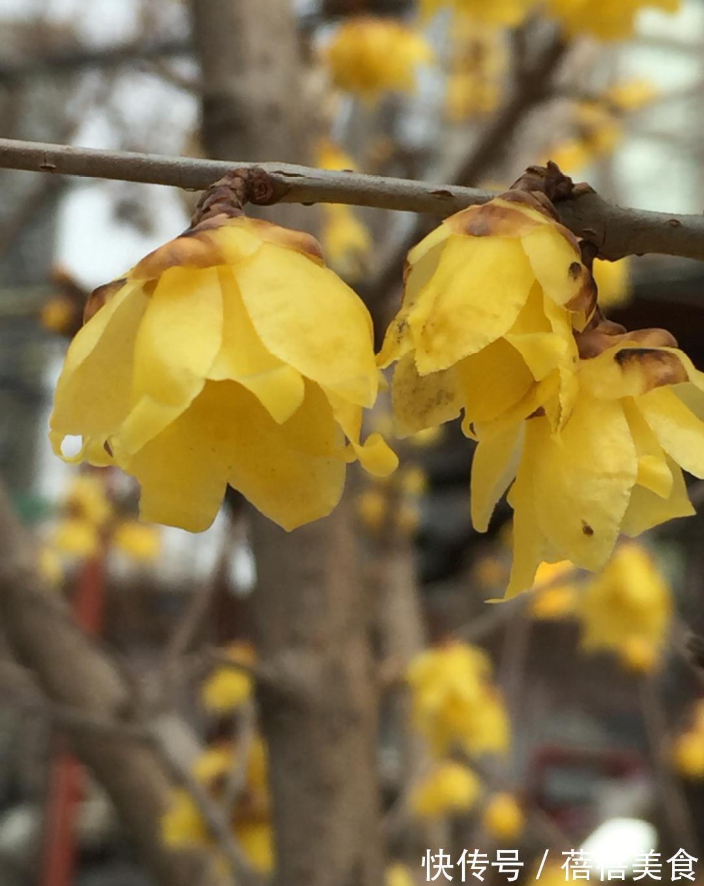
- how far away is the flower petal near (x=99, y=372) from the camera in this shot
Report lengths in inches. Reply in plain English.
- That's 3.9 inches.
